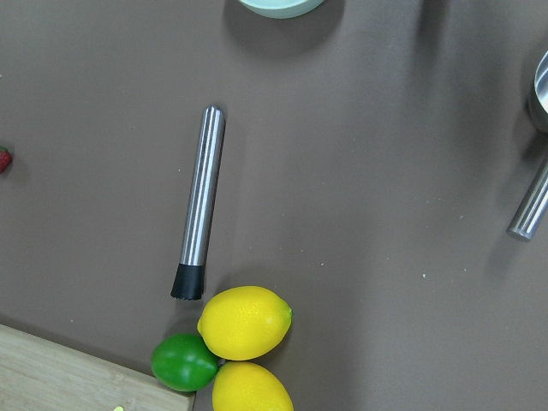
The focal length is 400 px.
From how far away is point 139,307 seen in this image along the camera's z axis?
44.3 cm

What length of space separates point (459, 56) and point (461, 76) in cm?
2.1

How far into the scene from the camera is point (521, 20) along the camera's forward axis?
37.7 cm

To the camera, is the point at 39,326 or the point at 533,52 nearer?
the point at 533,52

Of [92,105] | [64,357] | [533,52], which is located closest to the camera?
[533,52]

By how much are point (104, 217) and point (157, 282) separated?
103 mm

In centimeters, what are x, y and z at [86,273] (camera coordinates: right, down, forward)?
(-22.1, 8.1, 46.3)

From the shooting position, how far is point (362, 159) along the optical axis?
40.2 cm

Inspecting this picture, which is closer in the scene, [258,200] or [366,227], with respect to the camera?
[366,227]

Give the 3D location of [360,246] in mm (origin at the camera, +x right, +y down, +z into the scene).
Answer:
(86, 42, 395)

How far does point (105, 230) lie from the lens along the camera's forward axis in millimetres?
461

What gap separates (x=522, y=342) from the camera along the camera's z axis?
35.6 centimetres

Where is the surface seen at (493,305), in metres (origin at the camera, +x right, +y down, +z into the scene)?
(0.201, 0.093, 0.364)

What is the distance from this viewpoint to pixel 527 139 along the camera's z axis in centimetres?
36.8

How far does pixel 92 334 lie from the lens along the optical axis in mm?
454

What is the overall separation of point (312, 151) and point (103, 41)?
0.296 meters

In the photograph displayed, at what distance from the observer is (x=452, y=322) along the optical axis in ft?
1.216

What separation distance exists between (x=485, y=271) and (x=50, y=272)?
1.566ft

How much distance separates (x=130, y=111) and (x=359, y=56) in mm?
267

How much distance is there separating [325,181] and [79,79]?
33.1 cm

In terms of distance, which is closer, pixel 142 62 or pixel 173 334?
pixel 173 334

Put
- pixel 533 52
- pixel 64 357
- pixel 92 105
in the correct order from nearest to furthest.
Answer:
pixel 533 52, pixel 64 357, pixel 92 105

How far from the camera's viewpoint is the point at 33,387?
1.478ft
